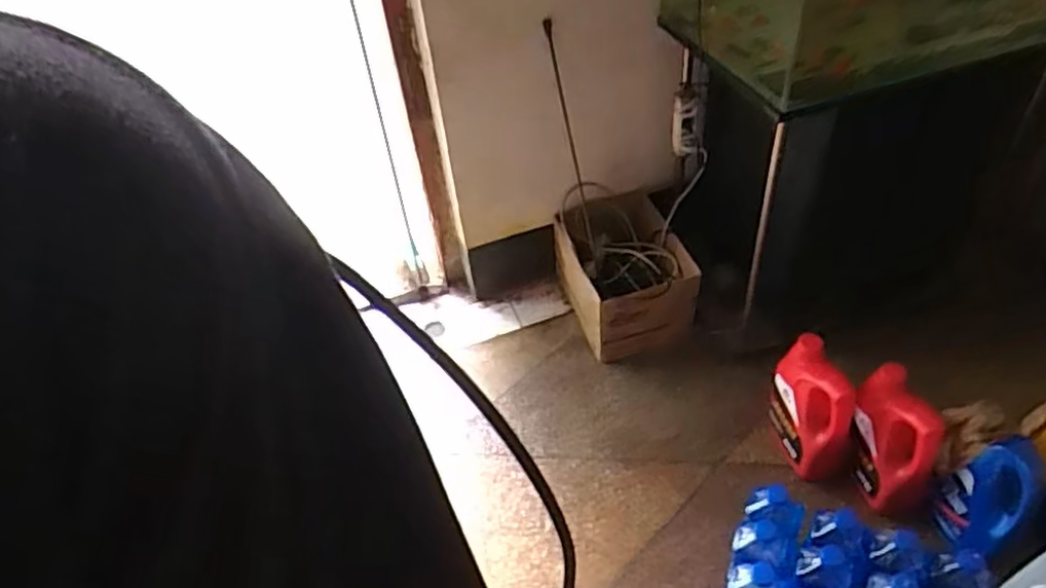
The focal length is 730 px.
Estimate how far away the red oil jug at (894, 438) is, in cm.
153.1
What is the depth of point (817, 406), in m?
1.564
